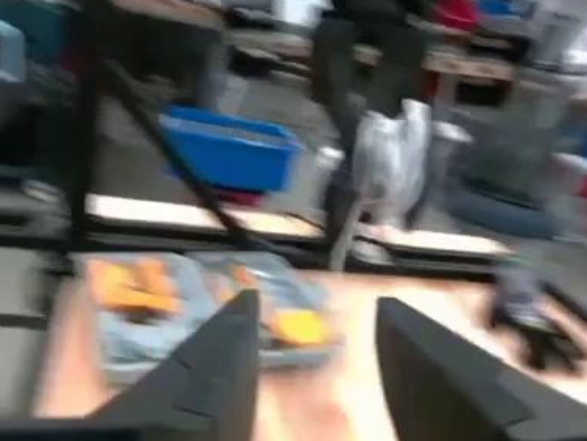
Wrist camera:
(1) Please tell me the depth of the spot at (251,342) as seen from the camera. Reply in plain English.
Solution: From the viewpoint of this photo, the spot at (251,342) is 8.4 cm away.
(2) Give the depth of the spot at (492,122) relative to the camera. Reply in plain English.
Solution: The distance between the lens and the spot at (492,122) is 238.0 cm.
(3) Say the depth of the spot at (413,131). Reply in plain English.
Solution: The distance between the lens and the spot at (413,131) is 23.9 cm.
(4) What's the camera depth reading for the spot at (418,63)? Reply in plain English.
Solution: The z-distance from the camera to the spot at (418,63) is 29.0 cm.
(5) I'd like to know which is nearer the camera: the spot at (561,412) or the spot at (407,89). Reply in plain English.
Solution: Of the spot at (561,412) and the spot at (407,89), the lower depth value goes to the spot at (561,412).
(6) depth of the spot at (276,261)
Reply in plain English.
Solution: From where the picture was taken, the spot at (276,261) is about 66.6 cm away.
